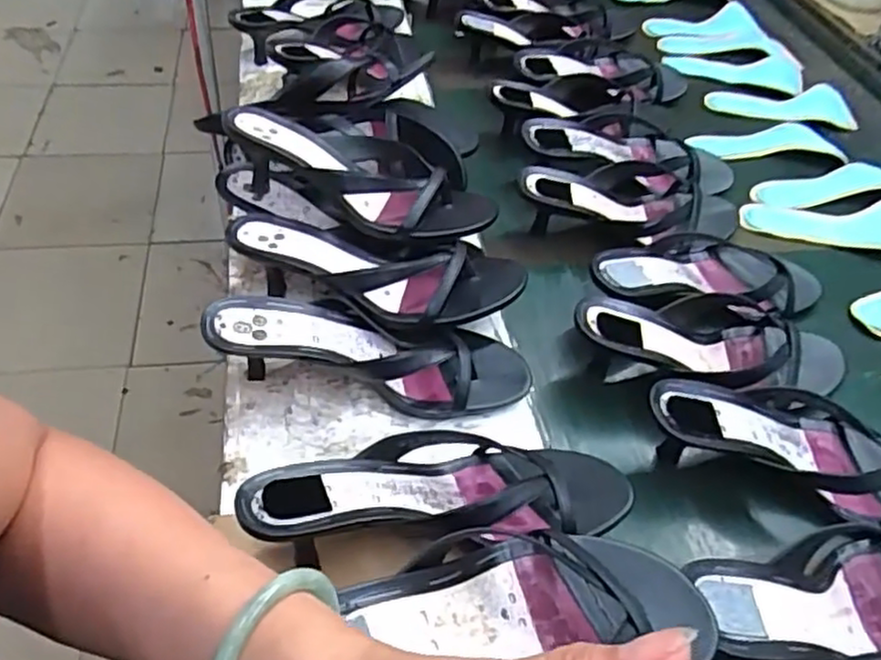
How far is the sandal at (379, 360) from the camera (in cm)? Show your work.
Opposite edges: (200, 330), (531, 387)
Physical size ≈ 25.1 cm
Size in pixels = sqrt((531 - 200)^2 + (387 - 330)^2) = 336 px
Focal length ≈ 700 px
Depth = focal length * physical size / size in pixels = 700 * 25.1 / 336 = 52.3 cm
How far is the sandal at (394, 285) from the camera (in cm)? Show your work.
Opposite edges: (228, 243), (526, 287)
Physical size ≈ 24.1 cm
Size in pixels = sqrt((526 - 228)^2 + (287 - 243)^2) = 301 px
Depth = focal length * physical size / size in pixels = 700 * 24.1 / 301 = 56.0 cm
